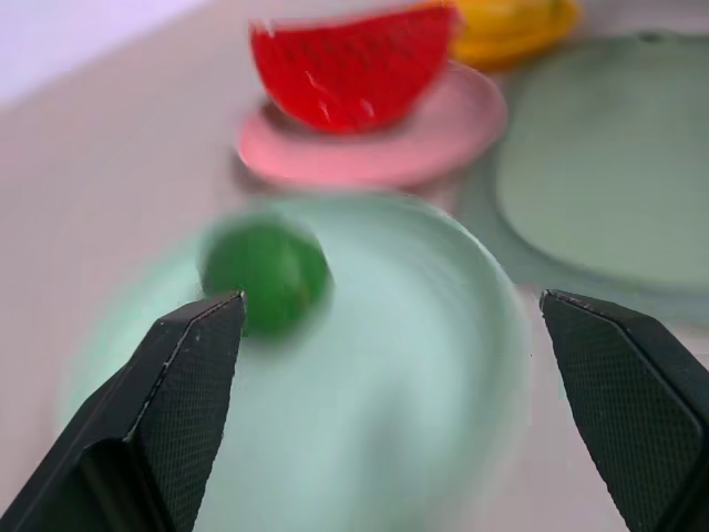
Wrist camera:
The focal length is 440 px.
Which one is more in the foreground, the point at 226,365 or the green fruit at pixel 267,276?
the point at 226,365
Which one is more in the foreground, the point at 624,439 or the point at 465,402?
the point at 624,439
Which one is more in the foreground, the point at 435,30 or the point at 496,469?
the point at 496,469
Which one is more in the foreground, the point at 521,261 or the point at 365,100?
the point at 521,261
